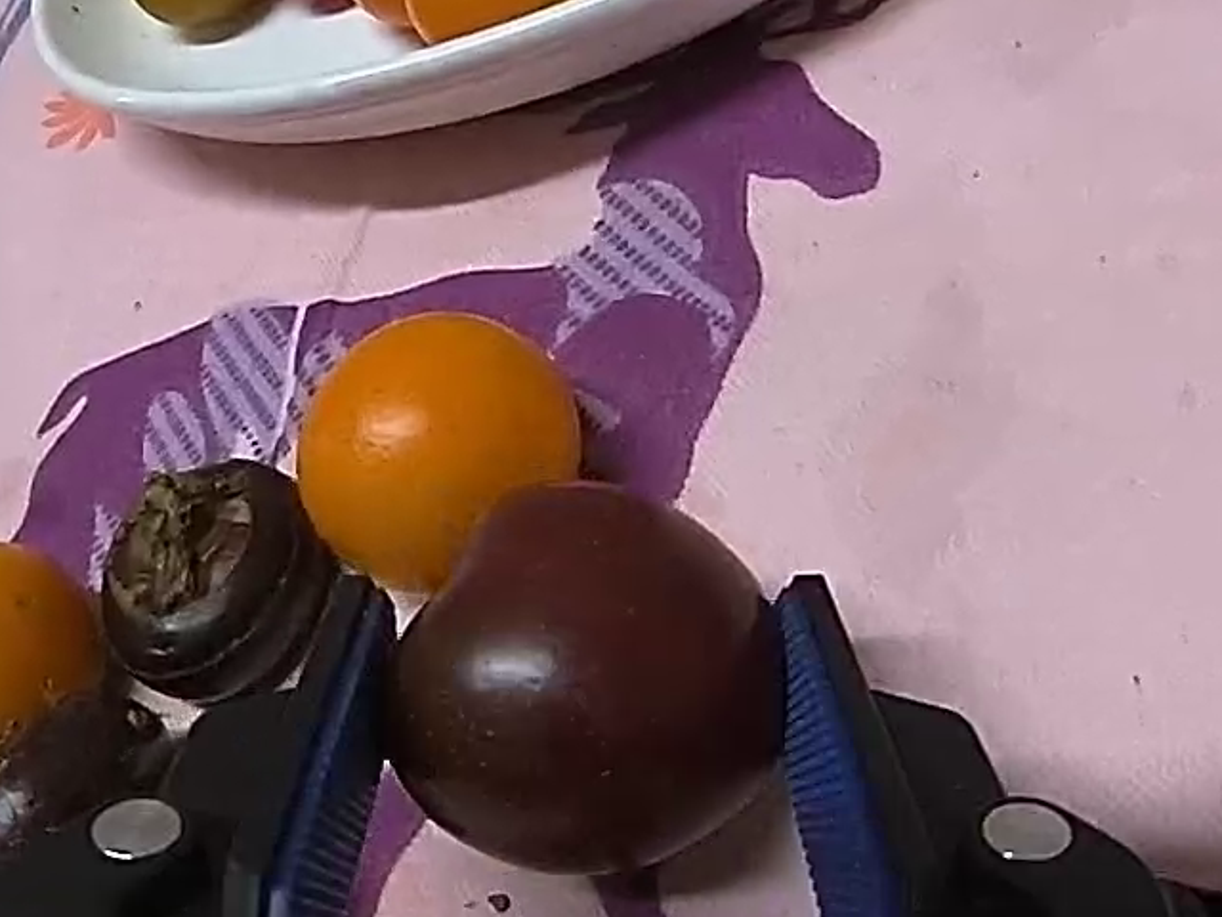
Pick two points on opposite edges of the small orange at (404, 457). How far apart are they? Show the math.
Physical size ≈ 3.8 cm
Edge pixels: (317, 528), (539, 350)
Apparent size = √((539 - 317)² + (528 - 350)²) = 285 px
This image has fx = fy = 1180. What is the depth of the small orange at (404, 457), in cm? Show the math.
Distance from the camera = focal length · physical size / apparent size = 1180 · 3.8 / 285 = 15.7 cm
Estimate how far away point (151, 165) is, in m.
0.261
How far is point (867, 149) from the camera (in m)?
0.189
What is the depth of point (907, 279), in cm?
17.1
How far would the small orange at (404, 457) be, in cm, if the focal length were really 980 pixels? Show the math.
Distance from the camera = focal length · physical size / apparent size = 980 · 3.8 / 285 = 13.1 cm
